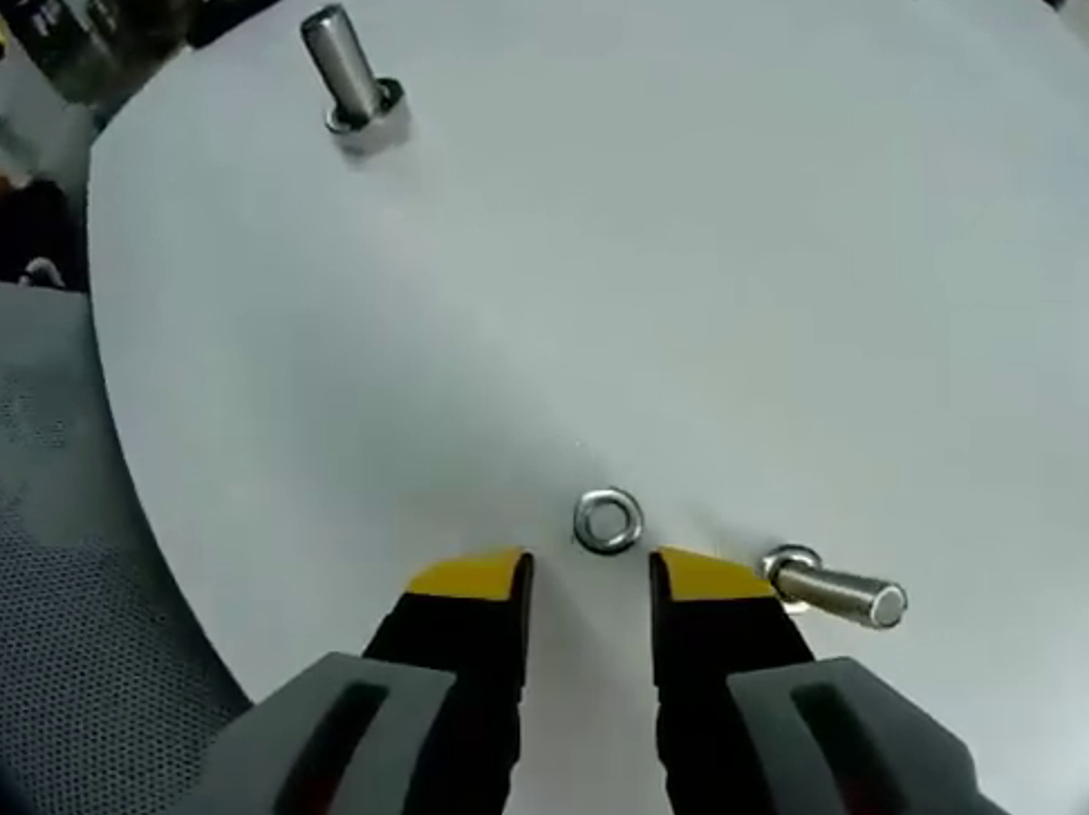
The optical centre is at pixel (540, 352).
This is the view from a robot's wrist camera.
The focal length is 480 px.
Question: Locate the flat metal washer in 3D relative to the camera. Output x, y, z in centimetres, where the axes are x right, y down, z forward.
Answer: (1.1, 4.9, 12.7)

